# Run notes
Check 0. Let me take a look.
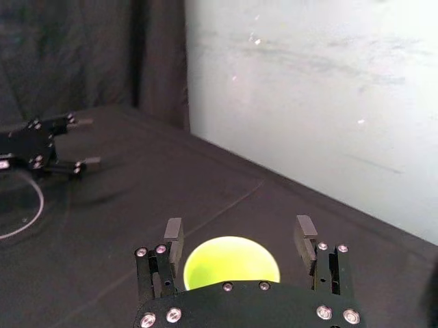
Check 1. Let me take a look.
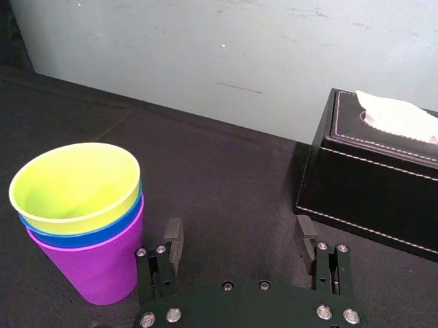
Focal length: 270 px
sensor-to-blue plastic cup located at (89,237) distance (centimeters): 13.1
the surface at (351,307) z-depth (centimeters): 11.1
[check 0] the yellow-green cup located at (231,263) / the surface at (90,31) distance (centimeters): 72.9
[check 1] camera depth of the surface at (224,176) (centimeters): 31.6
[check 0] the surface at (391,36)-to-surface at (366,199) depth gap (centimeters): 15.1
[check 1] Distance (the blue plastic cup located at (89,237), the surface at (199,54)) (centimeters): 59.4
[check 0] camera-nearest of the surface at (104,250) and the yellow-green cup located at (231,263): yellow-green cup located at (231,263)
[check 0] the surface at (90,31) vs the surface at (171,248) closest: surface at (171,248)
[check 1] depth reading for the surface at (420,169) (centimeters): 20.6
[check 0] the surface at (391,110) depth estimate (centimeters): 54.9
